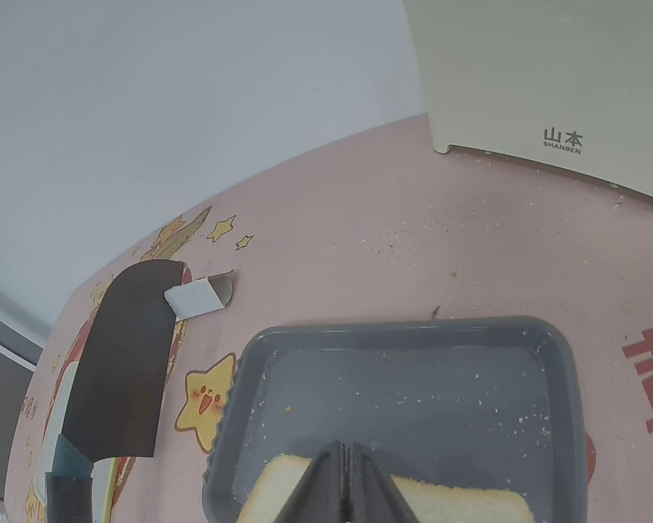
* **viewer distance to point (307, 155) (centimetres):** 33.9
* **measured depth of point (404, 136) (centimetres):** 27.2
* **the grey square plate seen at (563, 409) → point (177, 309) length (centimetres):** 25.2
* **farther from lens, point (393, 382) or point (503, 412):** point (393, 382)
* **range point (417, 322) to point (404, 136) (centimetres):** 23.2
